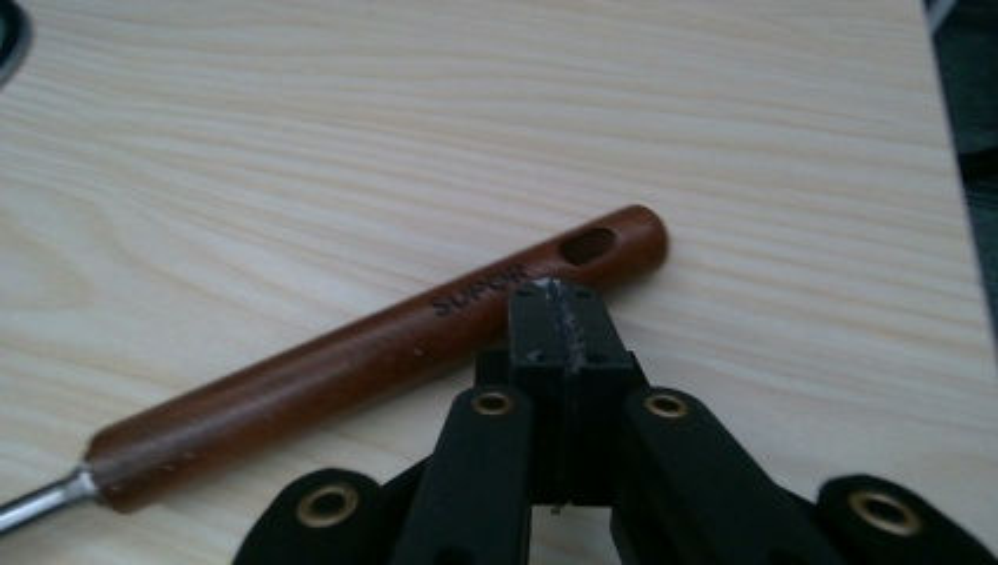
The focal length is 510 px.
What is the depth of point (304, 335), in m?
0.124
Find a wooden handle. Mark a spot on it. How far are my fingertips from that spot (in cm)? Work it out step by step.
Where the fingertips would meet: pixel (538, 312), depth: about 11.2 cm
Wooden handle: pixel (177, 441), depth: about 9.4 cm
Forward = object depth - fingertip depth = 9.4 - 11.2 = -1.8 cm
Right of the fingertips: about -6.8 cm
Down from the fingertips: about 2.3 cm
Total distance = sqrt(forward^2 + right^2 + down^2) = sqrt((-1.8)^2 + (-6.8)^2 + 2.3^2) = 7.4 cm
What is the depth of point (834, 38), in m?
0.187
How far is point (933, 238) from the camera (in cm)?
13.5
